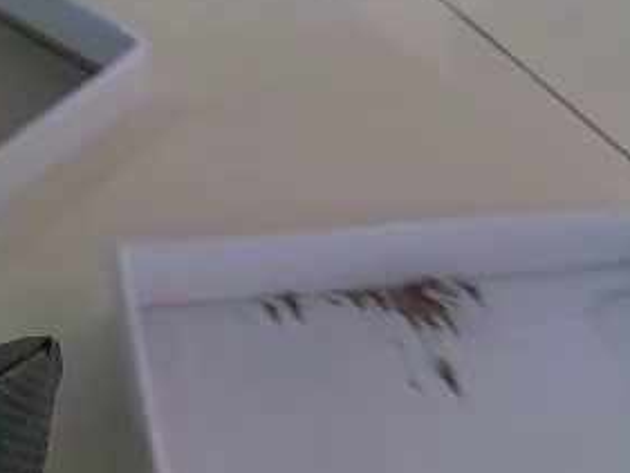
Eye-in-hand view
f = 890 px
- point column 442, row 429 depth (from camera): 21.9 cm
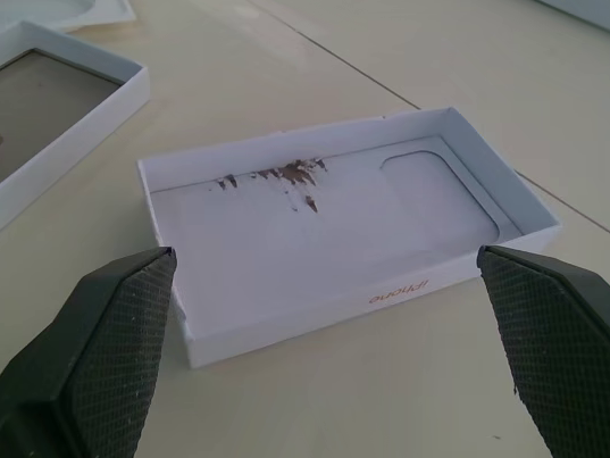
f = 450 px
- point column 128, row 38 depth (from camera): 32.3 cm
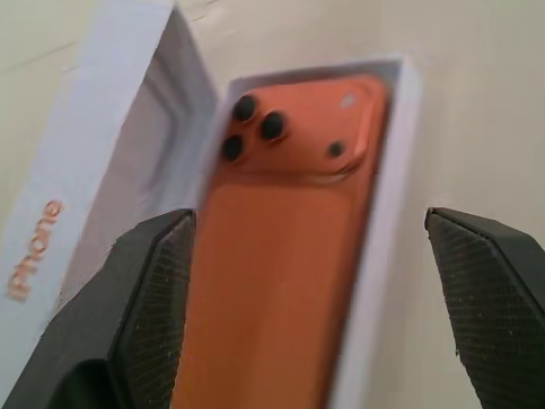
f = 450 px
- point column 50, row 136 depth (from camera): 15.2 cm
